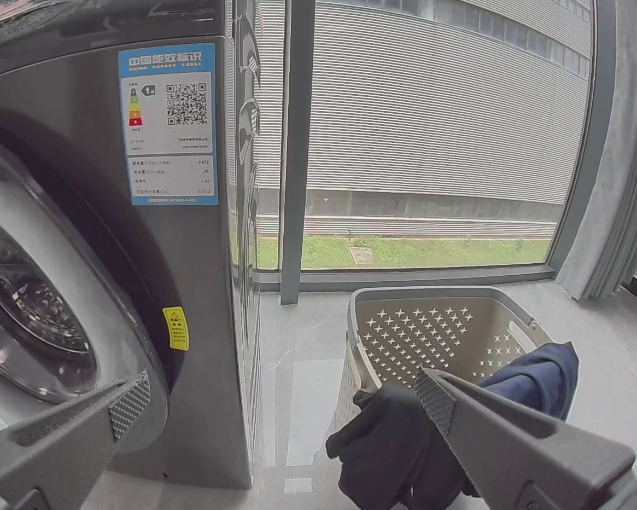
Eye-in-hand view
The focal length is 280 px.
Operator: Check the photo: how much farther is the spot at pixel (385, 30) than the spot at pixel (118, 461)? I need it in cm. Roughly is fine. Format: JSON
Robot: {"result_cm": 40}
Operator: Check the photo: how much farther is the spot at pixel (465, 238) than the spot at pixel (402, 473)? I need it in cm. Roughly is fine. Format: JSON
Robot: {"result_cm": 92}
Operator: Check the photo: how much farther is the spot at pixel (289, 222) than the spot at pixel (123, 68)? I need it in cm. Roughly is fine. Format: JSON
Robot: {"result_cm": 76}
